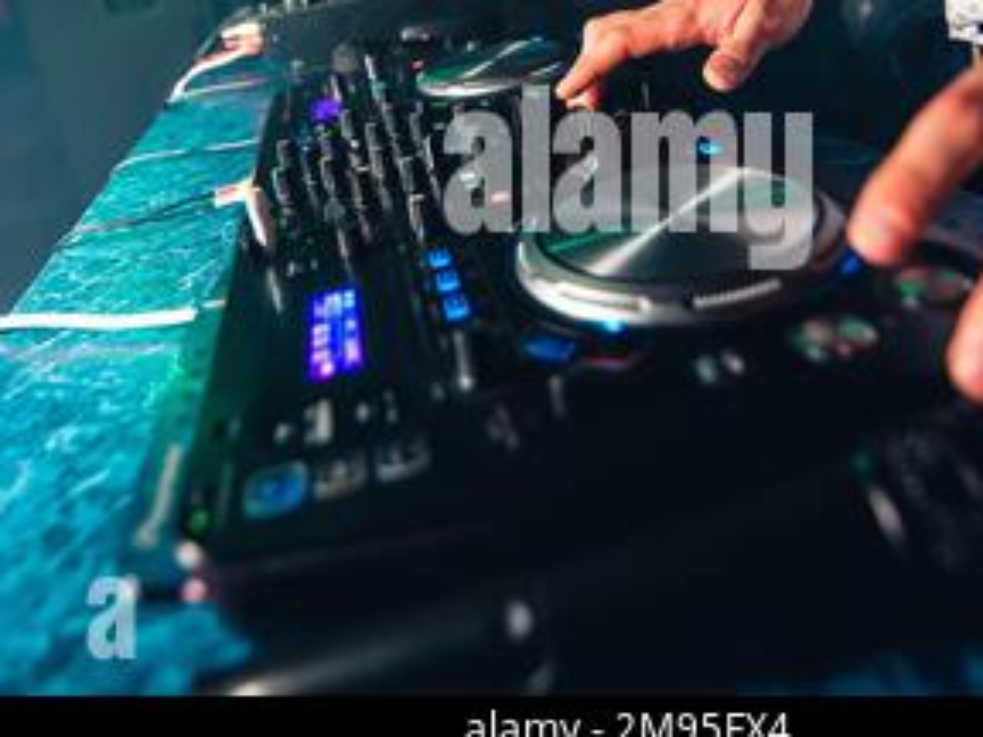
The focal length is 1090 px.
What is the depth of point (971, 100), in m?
0.416
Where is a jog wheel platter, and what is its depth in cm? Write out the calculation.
Position in the image: (687, 250)
Edge pixels: (520, 278), (841, 226)
Size in the image = √((841 − 520)² + (278 − 226)²) = 325 px
Real size ≈ 16.5 cm
Depth = focal length × real size ÷ size in the image = 1090 × 16.5 ÷ 325 = 55.3 cm
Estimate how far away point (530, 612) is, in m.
0.390
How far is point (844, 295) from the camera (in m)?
0.524
